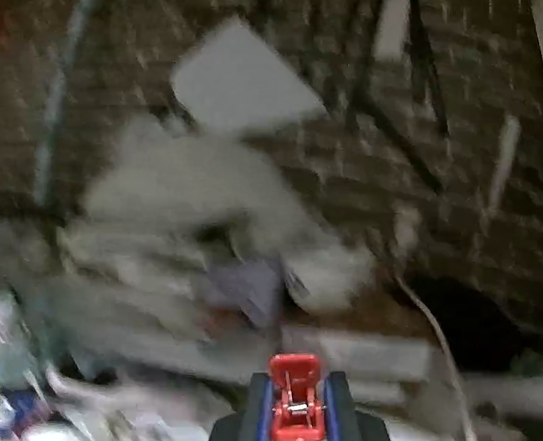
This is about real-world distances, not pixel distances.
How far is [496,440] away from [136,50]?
0.978m

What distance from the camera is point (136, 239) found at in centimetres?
49.1

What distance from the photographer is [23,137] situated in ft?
2.990

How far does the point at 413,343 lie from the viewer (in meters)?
0.365

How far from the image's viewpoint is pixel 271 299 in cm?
46.0

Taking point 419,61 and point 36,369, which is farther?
point 419,61

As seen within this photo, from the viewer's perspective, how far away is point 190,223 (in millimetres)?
541

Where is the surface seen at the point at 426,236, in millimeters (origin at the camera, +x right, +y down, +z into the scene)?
(286, 23, 682)

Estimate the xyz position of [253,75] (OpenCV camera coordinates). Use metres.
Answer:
(-0.039, -0.292, 0.742)

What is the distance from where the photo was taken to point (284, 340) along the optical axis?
1.306 feet

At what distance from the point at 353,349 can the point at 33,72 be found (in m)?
1.079

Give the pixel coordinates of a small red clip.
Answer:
(295, 404)

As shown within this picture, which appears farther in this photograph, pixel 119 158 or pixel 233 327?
pixel 119 158

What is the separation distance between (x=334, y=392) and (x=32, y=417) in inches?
15.12

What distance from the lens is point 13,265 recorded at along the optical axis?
584 millimetres

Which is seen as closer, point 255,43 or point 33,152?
point 255,43

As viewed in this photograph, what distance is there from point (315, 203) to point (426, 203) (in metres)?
0.207

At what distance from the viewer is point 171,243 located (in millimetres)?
501
